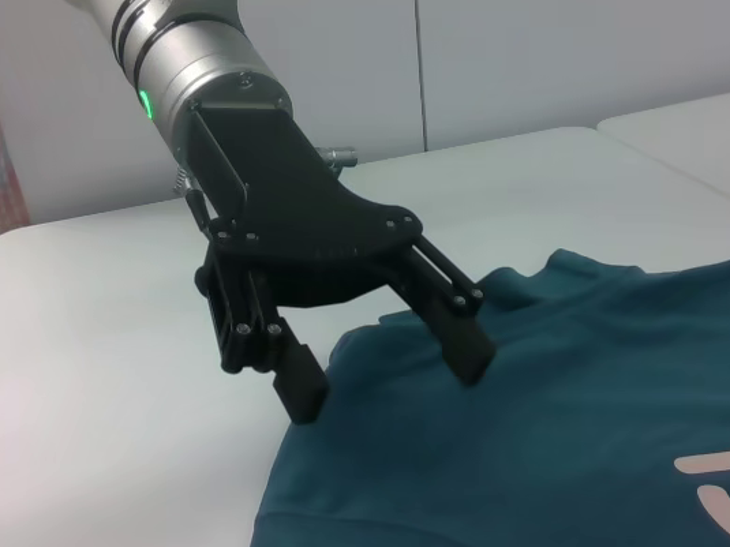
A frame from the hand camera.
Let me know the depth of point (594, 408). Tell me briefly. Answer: Point (594, 408) has a depth from the camera of 44.5 centimetres.
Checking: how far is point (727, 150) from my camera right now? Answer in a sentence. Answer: Seen from the camera, point (727, 150) lies at a depth of 77.3 centimetres.
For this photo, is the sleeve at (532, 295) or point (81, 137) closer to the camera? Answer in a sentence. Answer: Weighing the sleeve at (532, 295) against point (81, 137) for camera distance, the nearer is the sleeve at (532, 295).
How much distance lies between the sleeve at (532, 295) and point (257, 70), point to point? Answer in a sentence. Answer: Between the sleeve at (532, 295) and point (257, 70), the distance is 27.0 centimetres.
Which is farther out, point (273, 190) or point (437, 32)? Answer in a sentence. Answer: Ranking point (273, 190) and point (437, 32) by depth, the farther comes out as point (437, 32).
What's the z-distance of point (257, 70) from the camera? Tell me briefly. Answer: Measured from the camera, point (257, 70) is 36.7 centimetres away.
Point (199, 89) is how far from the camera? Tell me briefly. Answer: Point (199, 89) has a depth from the camera of 35.7 centimetres.
